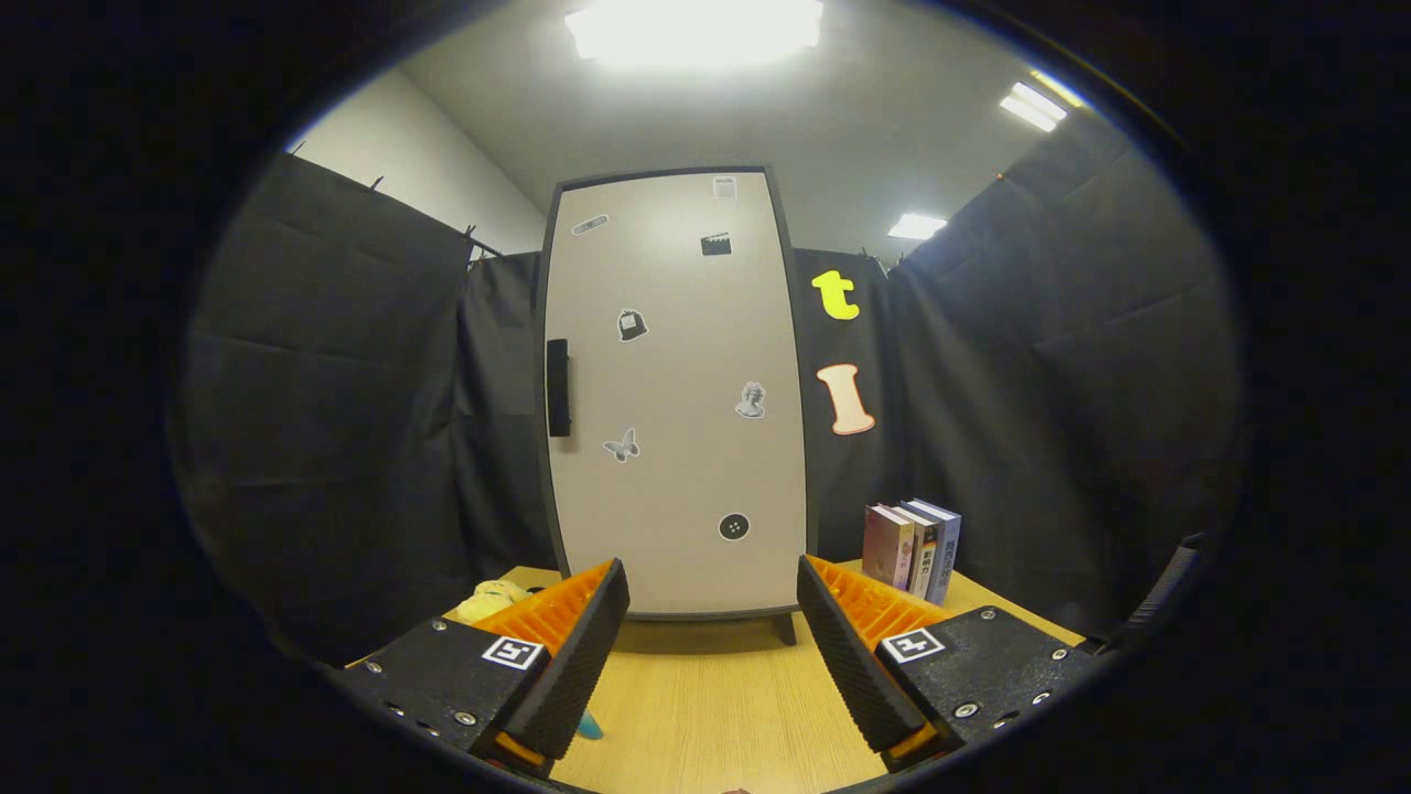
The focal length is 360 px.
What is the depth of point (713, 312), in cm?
44.2
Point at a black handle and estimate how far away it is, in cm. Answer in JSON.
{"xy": [559, 387], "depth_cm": 41.7}
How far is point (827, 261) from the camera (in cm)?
131.1
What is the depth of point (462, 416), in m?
1.052
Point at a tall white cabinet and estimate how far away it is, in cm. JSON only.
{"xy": [675, 397], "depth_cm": 43.1}
